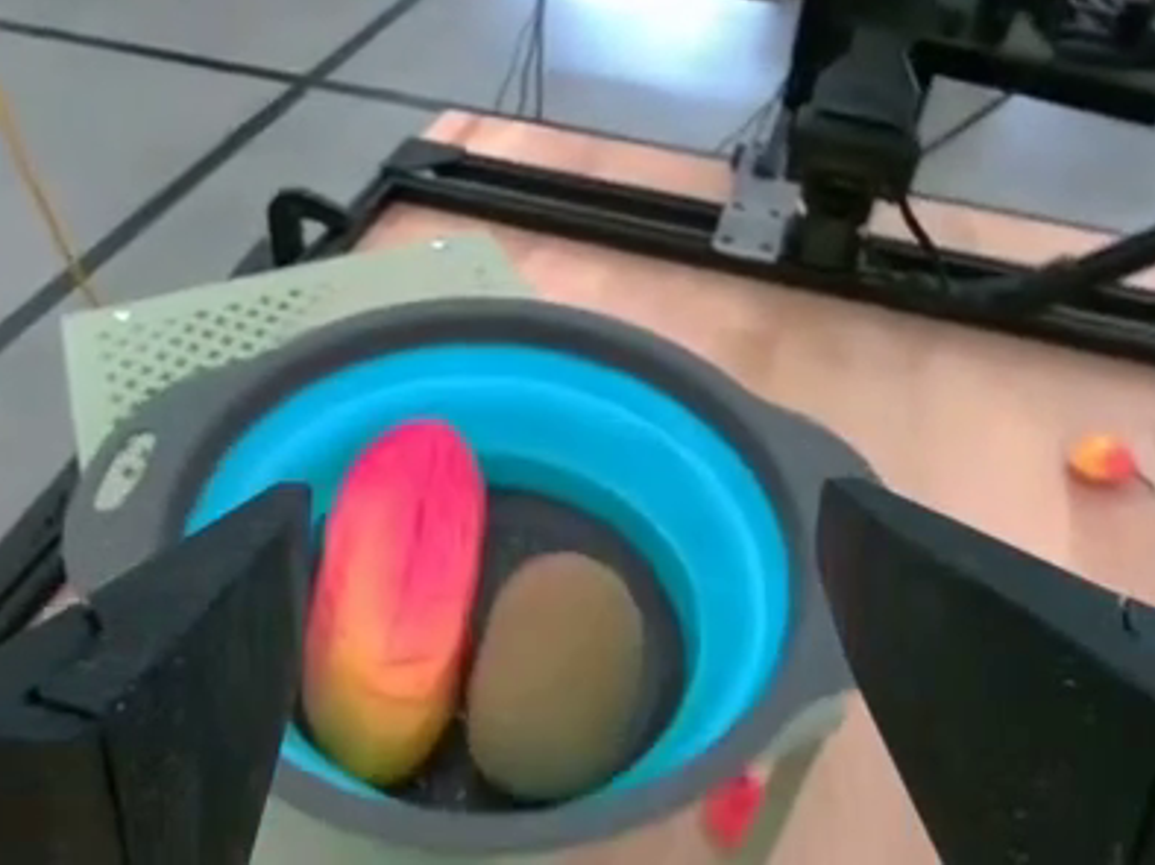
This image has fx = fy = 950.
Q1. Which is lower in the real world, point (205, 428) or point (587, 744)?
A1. point (587, 744)

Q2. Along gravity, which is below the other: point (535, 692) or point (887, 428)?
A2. point (887, 428)

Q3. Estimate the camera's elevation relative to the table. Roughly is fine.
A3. roughly 46 centimetres

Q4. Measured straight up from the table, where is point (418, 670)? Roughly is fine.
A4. roughly 21 centimetres

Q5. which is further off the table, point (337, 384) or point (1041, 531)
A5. point (337, 384)

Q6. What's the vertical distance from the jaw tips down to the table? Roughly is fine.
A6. roughly 37 centimetres

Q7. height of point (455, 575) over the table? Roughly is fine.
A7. roughly 21 centimetres

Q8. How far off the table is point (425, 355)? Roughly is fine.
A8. roughly 22 centimetres

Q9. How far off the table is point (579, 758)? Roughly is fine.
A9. roughly 20 centimetres

